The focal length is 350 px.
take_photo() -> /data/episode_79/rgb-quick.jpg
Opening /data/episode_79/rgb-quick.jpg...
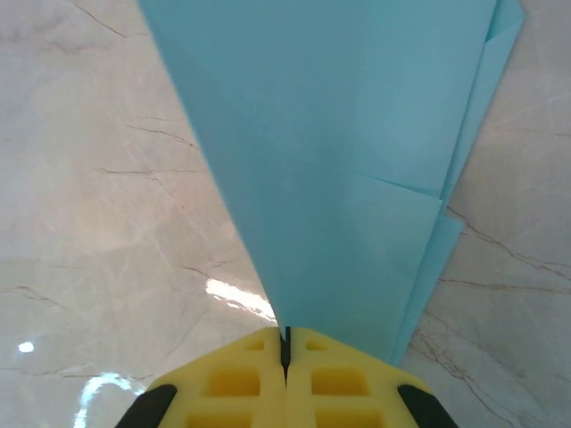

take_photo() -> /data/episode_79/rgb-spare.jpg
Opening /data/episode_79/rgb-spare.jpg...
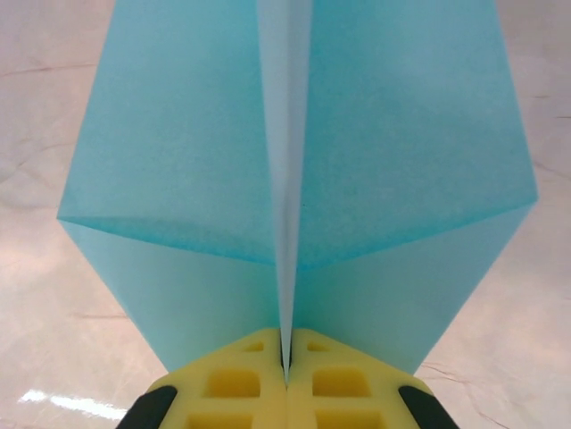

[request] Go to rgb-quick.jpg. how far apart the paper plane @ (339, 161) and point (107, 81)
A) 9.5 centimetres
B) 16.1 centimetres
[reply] A
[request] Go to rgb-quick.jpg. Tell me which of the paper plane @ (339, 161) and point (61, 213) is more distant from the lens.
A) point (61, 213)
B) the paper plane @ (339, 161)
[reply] A
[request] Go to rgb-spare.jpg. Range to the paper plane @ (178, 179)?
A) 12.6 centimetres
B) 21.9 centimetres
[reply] A
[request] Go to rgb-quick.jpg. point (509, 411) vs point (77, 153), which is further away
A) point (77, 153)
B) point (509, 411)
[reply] A
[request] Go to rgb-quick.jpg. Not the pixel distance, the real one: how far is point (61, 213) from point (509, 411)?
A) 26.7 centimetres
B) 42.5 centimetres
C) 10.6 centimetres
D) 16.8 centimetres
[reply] D
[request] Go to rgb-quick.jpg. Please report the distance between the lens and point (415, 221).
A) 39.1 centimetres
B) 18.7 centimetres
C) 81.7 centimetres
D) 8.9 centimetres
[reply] D
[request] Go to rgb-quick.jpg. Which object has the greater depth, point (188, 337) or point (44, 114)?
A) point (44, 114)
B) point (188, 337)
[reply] A
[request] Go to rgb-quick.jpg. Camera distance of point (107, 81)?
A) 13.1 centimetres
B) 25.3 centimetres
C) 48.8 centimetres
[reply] A
